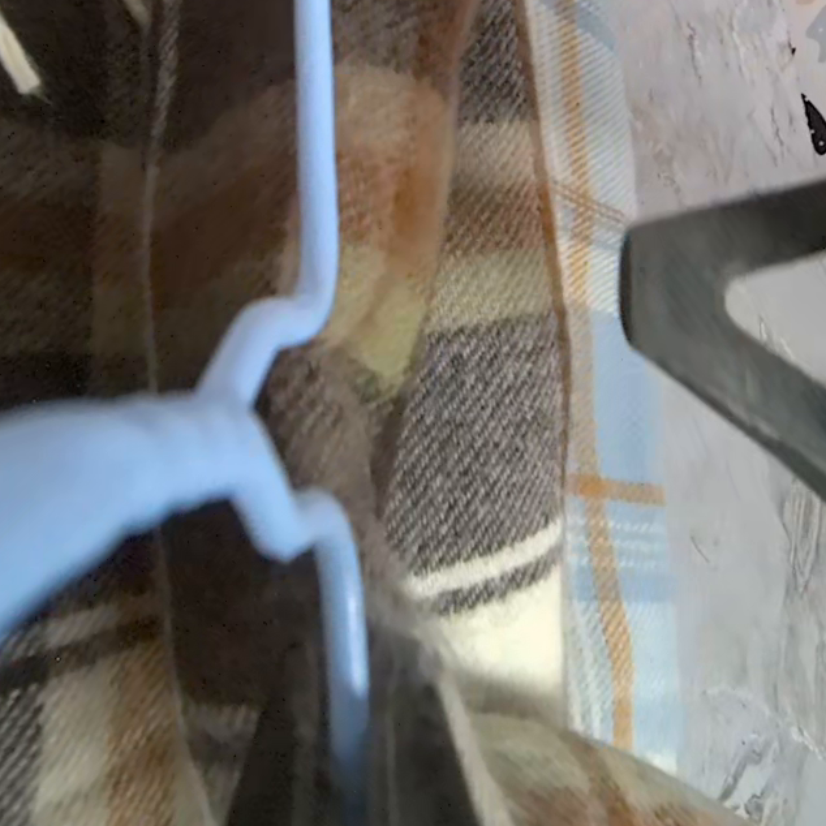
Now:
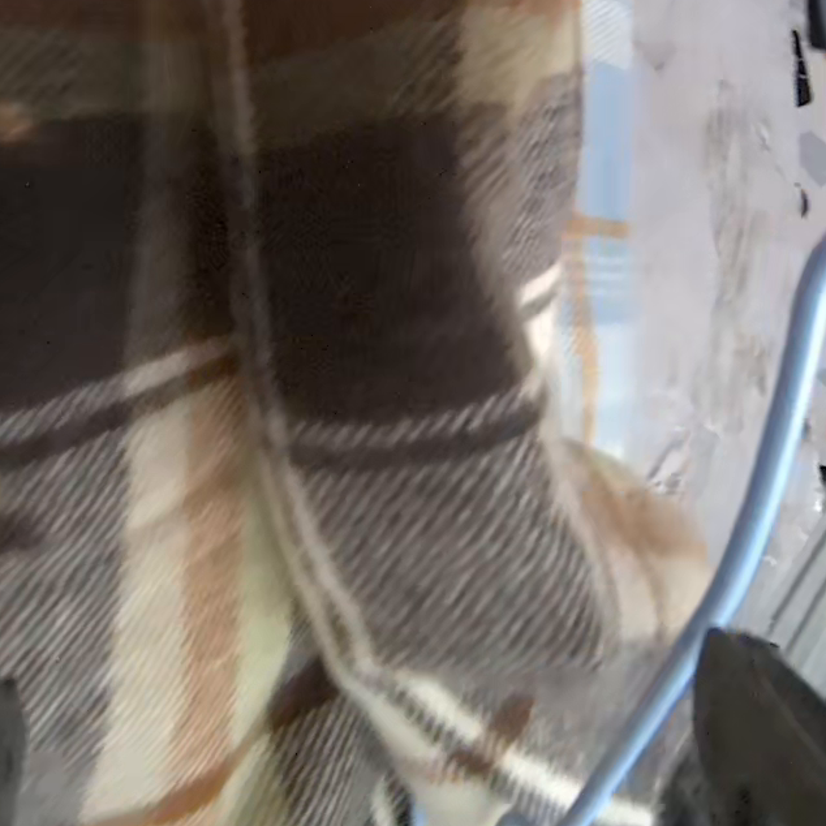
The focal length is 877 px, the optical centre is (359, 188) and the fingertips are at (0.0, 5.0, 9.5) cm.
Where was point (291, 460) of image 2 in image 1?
[189, 748]
